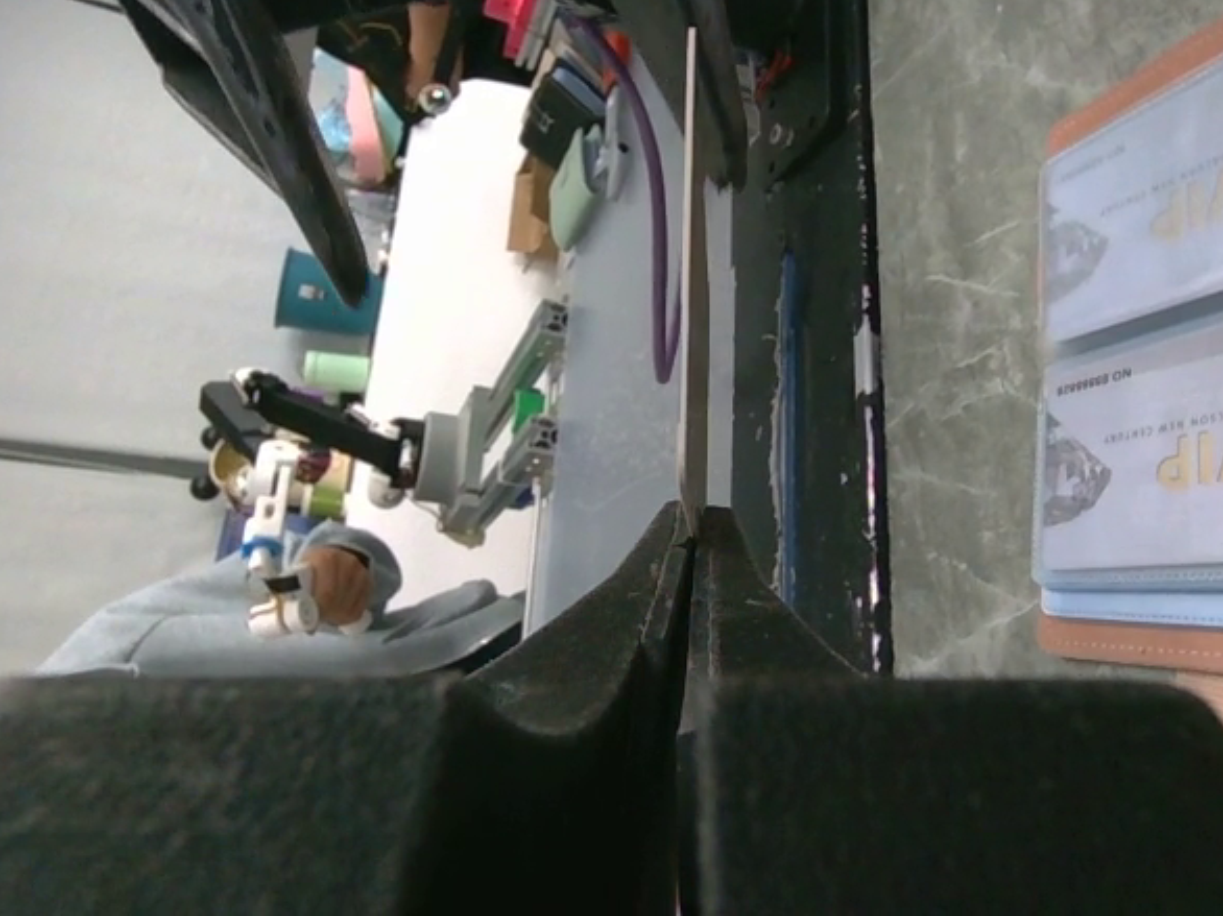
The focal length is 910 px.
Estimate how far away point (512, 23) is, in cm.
139.2
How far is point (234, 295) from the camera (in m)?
2.74
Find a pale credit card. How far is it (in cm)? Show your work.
Position in the image: (1211, 451)
Edges: (1204, 325), (1217, 565)
Apparent size = √((1217 - 1204)² + (565 - 325)²) = 240 px
True size ≈ 5.5 cm
Distance from the camera = focal length × true size / apparent size = 910 × 5.5 / 240 = 20.9 cm
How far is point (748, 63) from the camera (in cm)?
48.4
